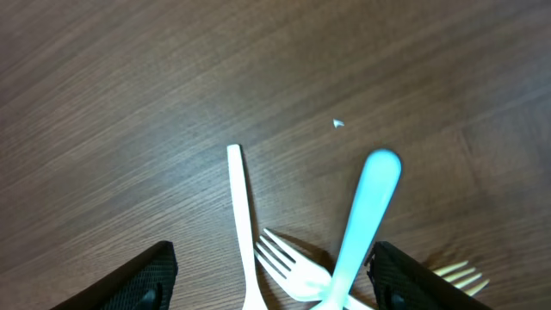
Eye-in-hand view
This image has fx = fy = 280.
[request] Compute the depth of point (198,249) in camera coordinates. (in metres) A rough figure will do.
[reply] About 0.21 metres.
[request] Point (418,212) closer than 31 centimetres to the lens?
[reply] yes
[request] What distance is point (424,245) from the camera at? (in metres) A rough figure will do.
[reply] The camera is 0.17 metres from point (424,245).
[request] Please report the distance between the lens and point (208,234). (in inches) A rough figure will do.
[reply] 8 inches from the camera.
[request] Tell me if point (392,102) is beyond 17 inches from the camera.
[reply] no
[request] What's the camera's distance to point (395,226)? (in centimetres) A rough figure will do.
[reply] Its depth is about 18 centimetres.
